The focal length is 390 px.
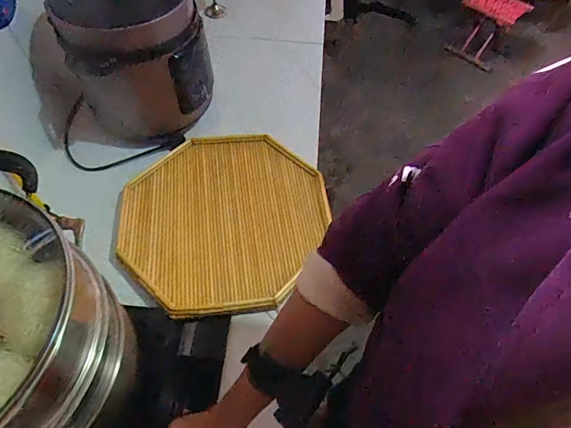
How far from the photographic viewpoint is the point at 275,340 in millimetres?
446

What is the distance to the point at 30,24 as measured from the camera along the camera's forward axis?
2.481 feet

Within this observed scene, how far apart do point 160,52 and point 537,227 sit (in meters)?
0.69

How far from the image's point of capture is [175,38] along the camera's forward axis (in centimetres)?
71.1

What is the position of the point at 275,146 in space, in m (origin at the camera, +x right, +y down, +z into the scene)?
(-0.022, -0.149, 0.870)

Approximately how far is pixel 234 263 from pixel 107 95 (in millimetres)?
436

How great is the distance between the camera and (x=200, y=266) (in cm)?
72.3

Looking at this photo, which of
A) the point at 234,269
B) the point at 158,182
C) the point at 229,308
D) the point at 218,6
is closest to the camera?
the point at 229,308

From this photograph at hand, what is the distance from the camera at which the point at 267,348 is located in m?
0.45

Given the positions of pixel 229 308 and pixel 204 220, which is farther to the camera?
pixel 204 220

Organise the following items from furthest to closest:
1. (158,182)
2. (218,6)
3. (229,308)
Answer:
(218,6)
(158,182)
(229,308)

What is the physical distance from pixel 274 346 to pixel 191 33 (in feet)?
1.93

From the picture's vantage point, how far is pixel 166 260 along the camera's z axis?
2.360 ft

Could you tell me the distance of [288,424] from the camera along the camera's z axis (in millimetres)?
431

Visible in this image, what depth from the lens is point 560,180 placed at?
0.687 feet

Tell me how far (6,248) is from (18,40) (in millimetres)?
503

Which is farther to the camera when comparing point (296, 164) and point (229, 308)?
point (296, 164)

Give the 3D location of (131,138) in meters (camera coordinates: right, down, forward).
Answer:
(-0.345, -0.170, 0.881)

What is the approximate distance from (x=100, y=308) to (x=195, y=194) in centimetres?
37.5

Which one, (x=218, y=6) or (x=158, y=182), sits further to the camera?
(x=218, y=6)

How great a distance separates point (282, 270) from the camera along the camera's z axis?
72.5 centimetres

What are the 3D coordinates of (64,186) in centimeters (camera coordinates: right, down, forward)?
(-45.6, -5.6, 81.2)

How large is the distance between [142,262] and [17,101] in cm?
38.4
